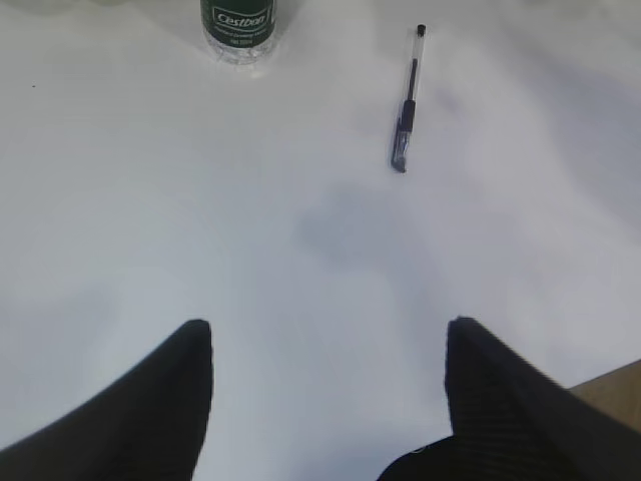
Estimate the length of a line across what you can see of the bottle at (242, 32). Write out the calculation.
Physical span ≈ 5.5 cm
Edges: (204, 32), (273, 32)
Span in pixels = 273 - 204 = 69 px
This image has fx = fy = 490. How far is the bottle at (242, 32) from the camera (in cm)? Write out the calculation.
Depth = focal length · physical span / span in pixels = 490 · 5.5 / 69 = 39.1 cm
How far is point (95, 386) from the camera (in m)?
0.328
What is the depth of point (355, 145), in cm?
41.3
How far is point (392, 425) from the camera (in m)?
0.349
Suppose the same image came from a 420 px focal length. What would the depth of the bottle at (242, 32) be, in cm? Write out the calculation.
Depth = focal length · physical span / span in pixels = 420 · 5.5 / 69 = 33.5 cm
